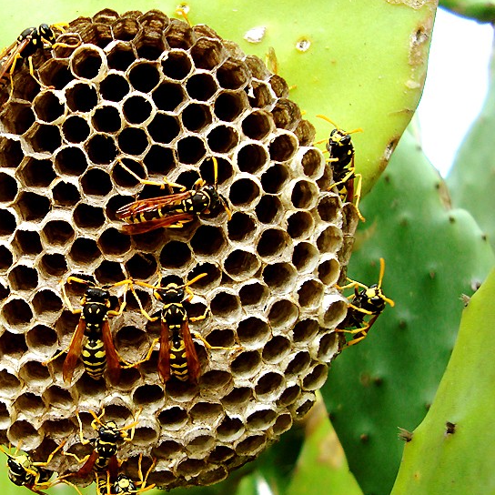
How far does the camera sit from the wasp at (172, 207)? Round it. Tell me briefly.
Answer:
The wasp at (172, 207) sits about 17 centimeters away.
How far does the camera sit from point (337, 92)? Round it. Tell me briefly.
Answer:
Point (337, 92) sits about 19 centimeters away.
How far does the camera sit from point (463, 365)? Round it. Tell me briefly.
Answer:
Point (463, 365) sits about 16 centimeters away.
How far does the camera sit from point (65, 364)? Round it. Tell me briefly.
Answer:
Point (65, 364) sits about 17 centimeters away.
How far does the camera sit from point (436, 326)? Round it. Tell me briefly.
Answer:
Point (436, 326) sits about 23 centimeters away.
